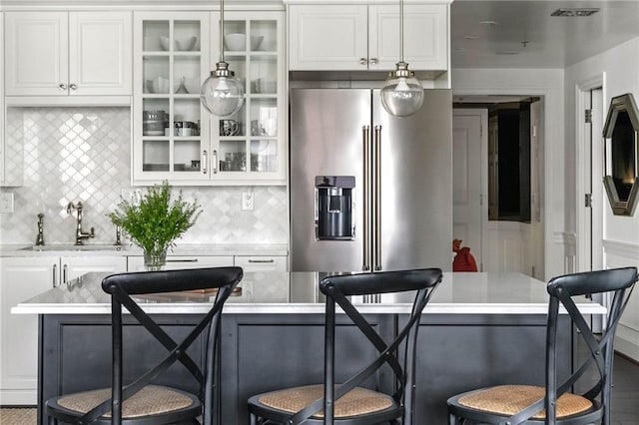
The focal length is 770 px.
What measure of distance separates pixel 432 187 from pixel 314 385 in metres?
2.29

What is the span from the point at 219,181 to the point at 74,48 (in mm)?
1233

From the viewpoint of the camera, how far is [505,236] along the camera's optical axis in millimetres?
9031

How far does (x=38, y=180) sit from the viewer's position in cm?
515

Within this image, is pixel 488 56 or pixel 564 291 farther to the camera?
pixel 488 56

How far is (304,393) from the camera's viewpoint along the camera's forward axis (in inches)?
92.8

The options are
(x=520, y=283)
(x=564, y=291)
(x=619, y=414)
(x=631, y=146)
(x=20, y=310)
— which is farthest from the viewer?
(x=631, y=146)

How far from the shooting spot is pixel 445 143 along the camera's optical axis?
181 inches

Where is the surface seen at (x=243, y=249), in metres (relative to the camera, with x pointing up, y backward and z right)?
(-0.23, -4.75, -0.47)

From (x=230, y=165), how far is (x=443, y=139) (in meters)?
1.35

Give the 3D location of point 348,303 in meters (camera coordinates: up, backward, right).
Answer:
(-0.25, -2.07, 0.08)

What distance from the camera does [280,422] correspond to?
7.34 ft

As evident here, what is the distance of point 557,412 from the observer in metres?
2.26

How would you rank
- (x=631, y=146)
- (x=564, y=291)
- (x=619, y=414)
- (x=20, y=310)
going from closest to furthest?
(x=564, y=291) → (x=20, y=310) → (x=619, y=414) → (x=631, y=146)

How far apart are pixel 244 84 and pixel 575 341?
287 centimetres

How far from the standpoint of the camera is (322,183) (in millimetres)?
4582

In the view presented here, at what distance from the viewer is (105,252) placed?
459 cm

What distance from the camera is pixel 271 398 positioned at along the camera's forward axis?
7.64 feet

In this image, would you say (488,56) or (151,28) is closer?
(151,28)

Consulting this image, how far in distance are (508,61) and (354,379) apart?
17.0 ft

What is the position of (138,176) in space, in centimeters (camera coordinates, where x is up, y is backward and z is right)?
(23, -486, -115)

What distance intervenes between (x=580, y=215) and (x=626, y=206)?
108 cm

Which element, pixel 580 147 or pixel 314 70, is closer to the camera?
pixel 314 70
